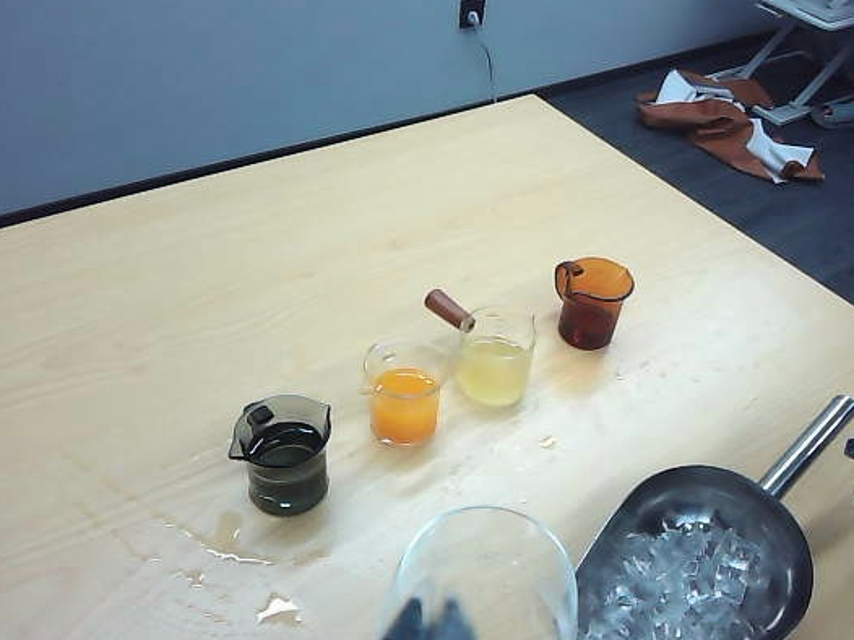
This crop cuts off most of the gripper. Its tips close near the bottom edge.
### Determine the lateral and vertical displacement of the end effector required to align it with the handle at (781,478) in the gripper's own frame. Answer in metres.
Right: 0.193 metres; down: 0.242 metres

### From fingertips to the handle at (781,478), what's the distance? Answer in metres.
Around 0.446 metres

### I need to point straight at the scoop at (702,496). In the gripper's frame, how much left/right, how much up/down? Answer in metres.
Right: 0.139 metres; down: 0.249 metres

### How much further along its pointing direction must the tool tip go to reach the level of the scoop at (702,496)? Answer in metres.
Around 0.310 metres

